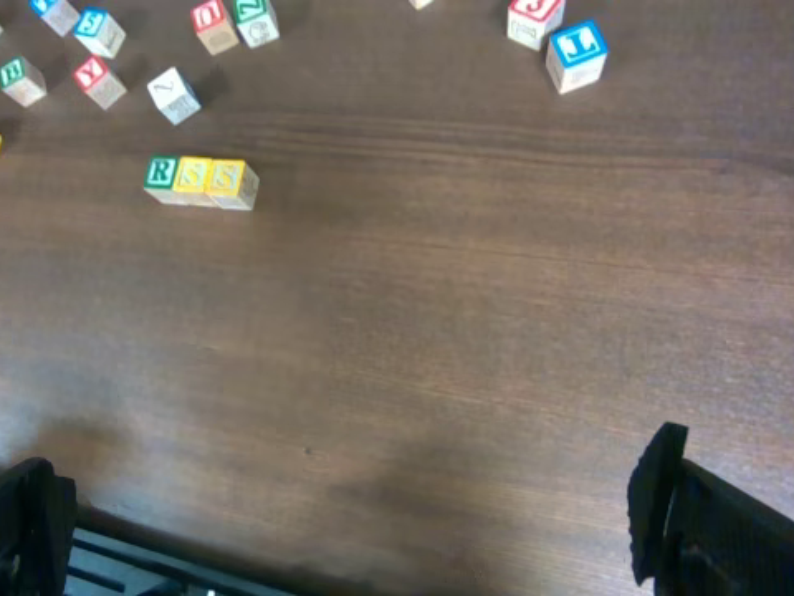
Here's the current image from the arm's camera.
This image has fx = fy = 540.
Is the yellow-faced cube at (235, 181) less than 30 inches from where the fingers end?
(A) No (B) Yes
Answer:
(B) Yes
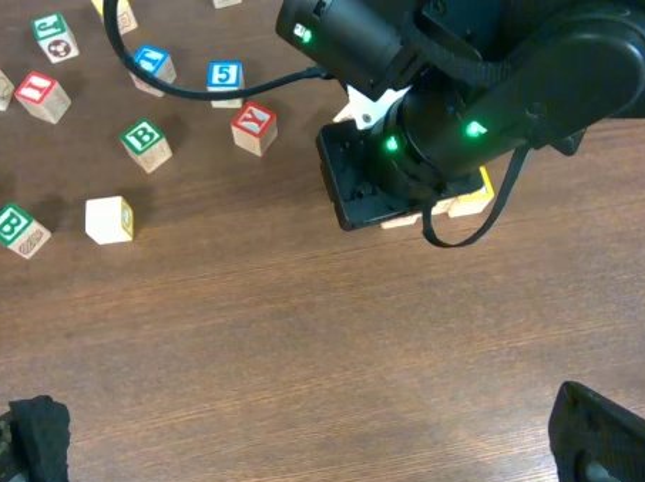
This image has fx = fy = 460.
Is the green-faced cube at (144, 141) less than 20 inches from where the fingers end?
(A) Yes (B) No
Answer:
(A) Yes
